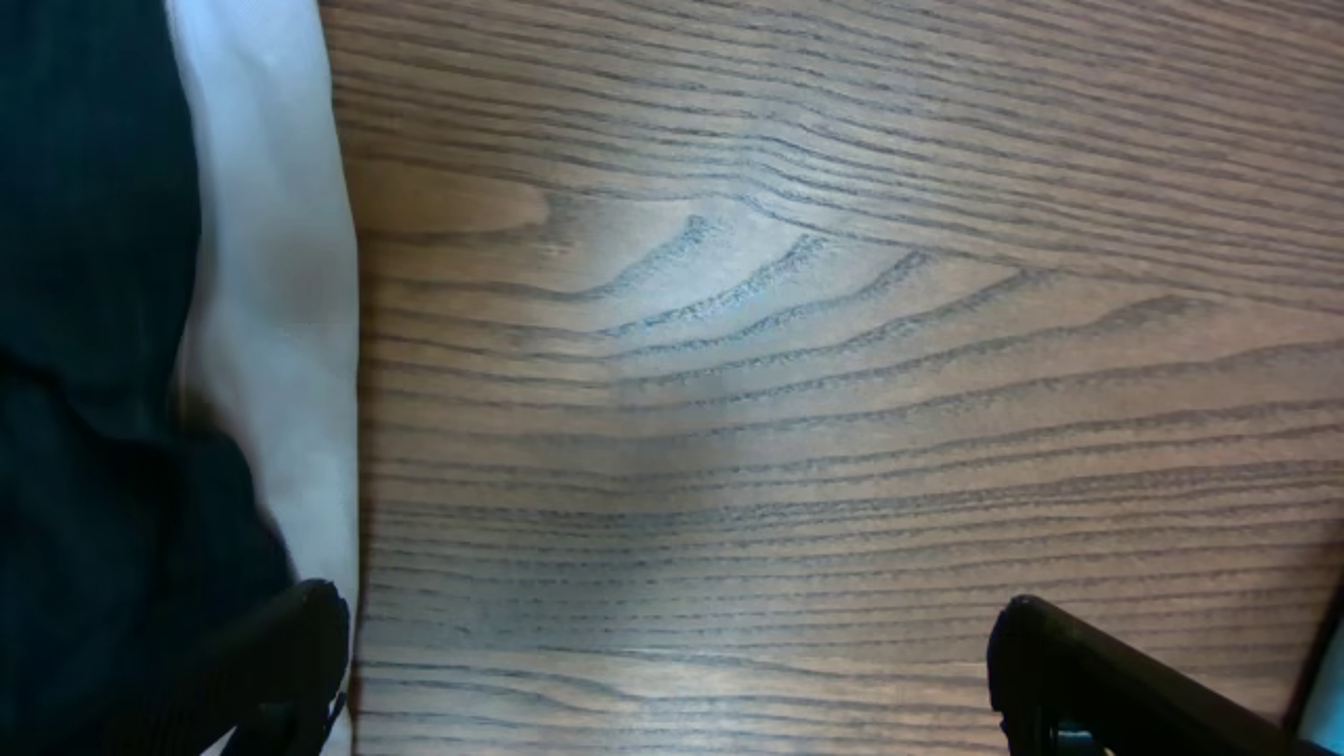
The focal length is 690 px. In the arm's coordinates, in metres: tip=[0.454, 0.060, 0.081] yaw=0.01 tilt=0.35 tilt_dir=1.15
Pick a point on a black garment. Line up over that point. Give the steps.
Black garment: at (141, 555)
Spot straight below the gripper: (620, 462)
Offset right in the image ≈ -0.097 m
Offset up in the image ≈ -0.007 m
Image right, in the arm's axes = (cos(yaw), sin(yaw)) = (cos(0.01), sin(0.01)) = (1.000, 0.010)
Image up, in the arm's axes = (-sin(yaw), cos(yaw)) = (-0.010, 1.000)
Move = offset right × image right + offset up × image up = -0.097 × (1.000, 0.010) + (-0.007) × (-0.010, 1.000) = (-0.097, -0.008) m
Target = tip + move = (0.454, 0.060) + (-0.097, -0.008) = (0.357, 0.052) m
Length of the move = √((-0.097)² + (-0.008)²) = 0.097 m
Already lined up (within 0.02 m)? 0.097 ≥ 0.02, so no
